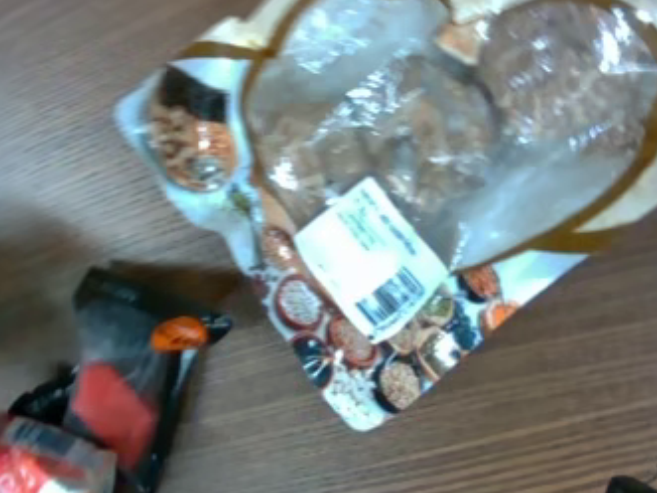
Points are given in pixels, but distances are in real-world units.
Question: Distance of the point at x=425, y=86 relative to the point at x=280, y=352? No need to be exact.
Answer: It's about 5 in.

Question: Distance from camera: which is greater, the point at x=528, y=490 or the point at x=425, y=86?
Answer: The point at x=528, y=490 is further.

Question: The point at x=135, y=446 is how far from the camera? No need to be exact.
Answer: Its depth is about 10 in.

Question: quick check: the point at x=54, y=150 or the point at x=298, y=74 closer to cam?
Answer: The point at x=298, y=74, I think.

Question: closer to camera: the point at x=517, y=74 or the point at x=280, y=352?
Answer: The closer one is the point at x=517, y=74.

Question: How far is the point at x=528, y=490 to the point at x=298, y=74? No need to be exact.
Answer: About 7 in apart.

